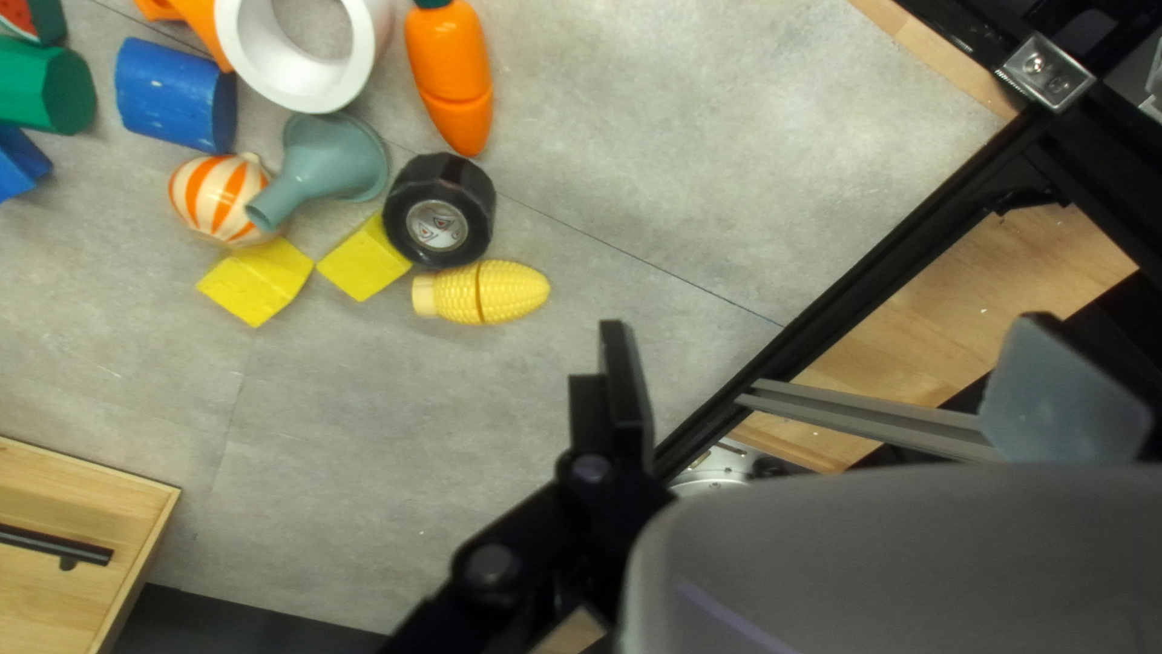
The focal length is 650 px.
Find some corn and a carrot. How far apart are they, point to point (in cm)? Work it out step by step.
Corn: at (482, 294), depth ≈ 36.2 cm
Carrot: at (452, 76), depth ≈ 28.0 cm
Offset across the image ≈ 8.9 cm
Depth offset = 36.2 - 28.0 = 8.2 cm
Straight-line distance = √(offset across the image² + depth offset²) = √(8.9² + 8.2²) = 12.1 cm
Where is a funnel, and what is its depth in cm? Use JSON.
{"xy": [324, 162], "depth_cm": 32.0}
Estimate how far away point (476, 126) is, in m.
0.301
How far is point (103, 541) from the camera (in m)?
0.510
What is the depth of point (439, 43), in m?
0.271
